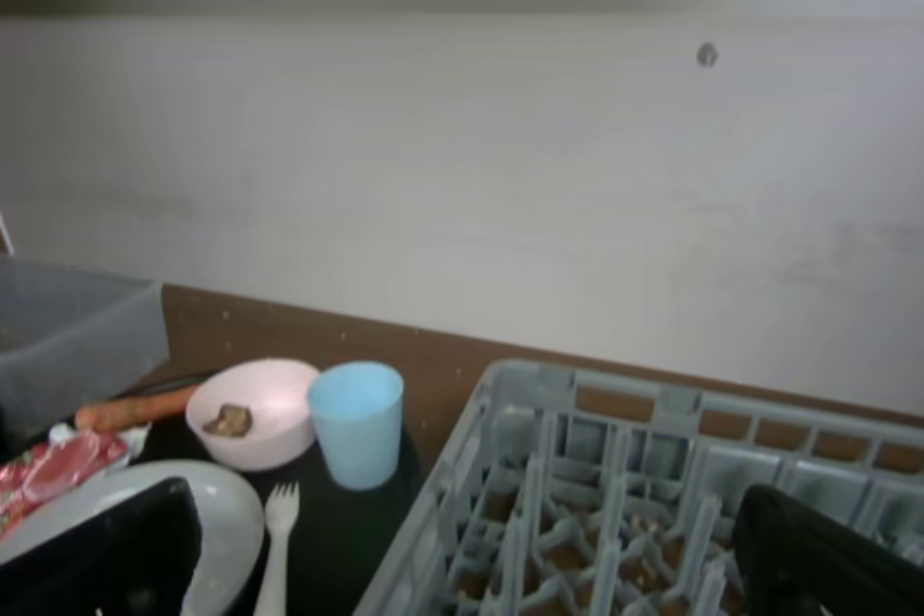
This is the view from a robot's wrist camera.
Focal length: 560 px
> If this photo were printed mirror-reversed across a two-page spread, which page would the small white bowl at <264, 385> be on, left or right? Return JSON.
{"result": "right"}
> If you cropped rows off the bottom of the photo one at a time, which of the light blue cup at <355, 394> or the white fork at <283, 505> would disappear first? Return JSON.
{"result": "the white fork"}
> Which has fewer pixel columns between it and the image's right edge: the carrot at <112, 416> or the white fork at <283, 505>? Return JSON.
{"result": "the white fork"}
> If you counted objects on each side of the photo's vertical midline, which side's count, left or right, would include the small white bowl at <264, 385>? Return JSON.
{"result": "left"}
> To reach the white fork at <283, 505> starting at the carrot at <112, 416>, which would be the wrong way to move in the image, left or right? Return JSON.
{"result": "left"}
